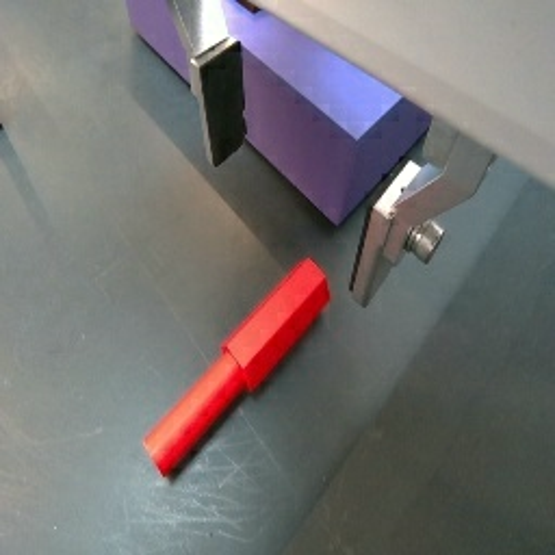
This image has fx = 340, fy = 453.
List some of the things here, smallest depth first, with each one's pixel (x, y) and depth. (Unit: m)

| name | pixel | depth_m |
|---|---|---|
| red plastic peg | [252, 352] | 0.151 |
| purple rectangular block | [330, 128] | 0.170 |

